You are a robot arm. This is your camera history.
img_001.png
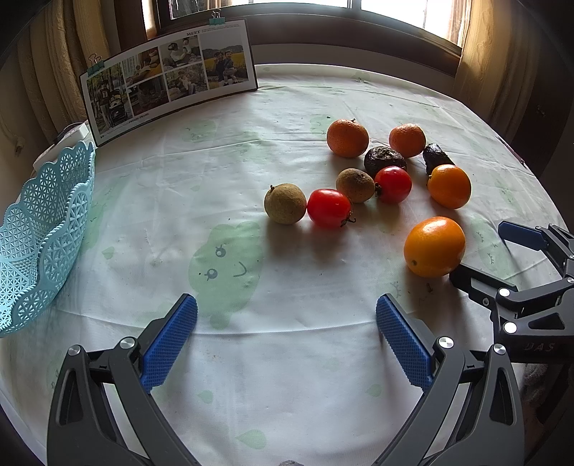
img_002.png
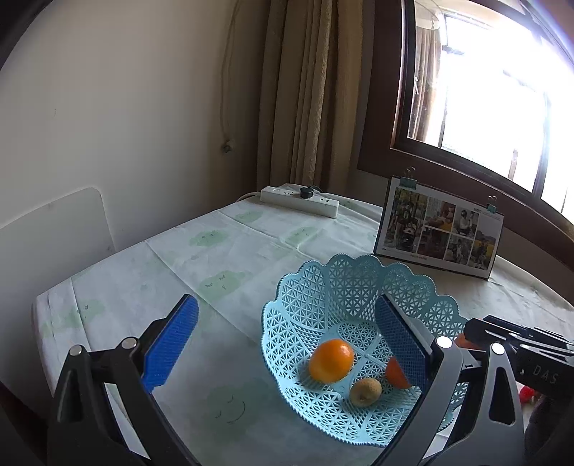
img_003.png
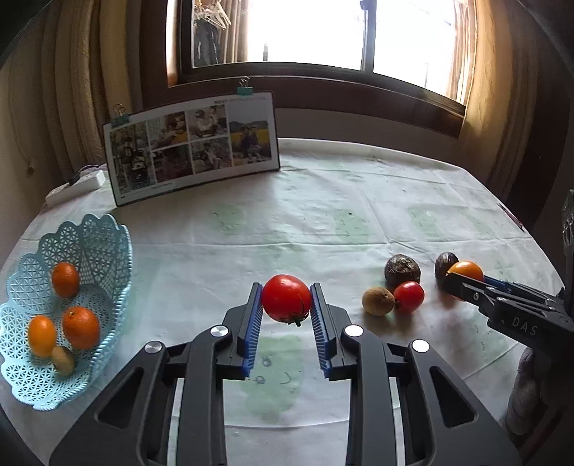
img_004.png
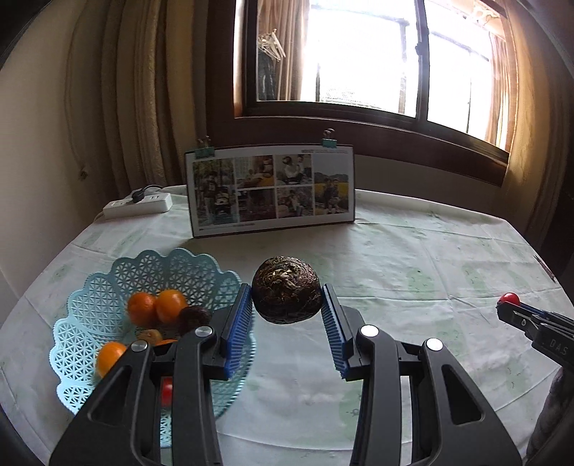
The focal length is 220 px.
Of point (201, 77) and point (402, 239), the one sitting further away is point (201, 77).
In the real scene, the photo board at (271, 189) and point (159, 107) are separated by 566 mm, point to point.
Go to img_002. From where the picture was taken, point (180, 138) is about 589 mm away.
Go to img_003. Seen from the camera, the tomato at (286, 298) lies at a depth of 107 mm.
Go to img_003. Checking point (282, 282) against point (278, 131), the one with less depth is point (282, 282).
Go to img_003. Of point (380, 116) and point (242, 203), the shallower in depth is point (242, 203).
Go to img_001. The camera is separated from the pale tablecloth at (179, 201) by 159 mm.
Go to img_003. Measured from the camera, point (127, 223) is 256 mm away.
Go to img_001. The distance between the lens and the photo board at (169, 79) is 243 mm.
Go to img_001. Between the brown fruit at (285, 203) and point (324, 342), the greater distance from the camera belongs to the brown fruit at (285, 203).
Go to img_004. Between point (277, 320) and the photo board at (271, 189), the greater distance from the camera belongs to the photo board at (271, 189).
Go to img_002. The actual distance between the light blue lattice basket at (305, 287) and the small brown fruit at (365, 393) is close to 126 mm.
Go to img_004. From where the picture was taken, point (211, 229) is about 352 mm away.
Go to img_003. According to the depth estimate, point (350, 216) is 278 mm from the camera.
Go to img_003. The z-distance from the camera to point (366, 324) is 165 mm.
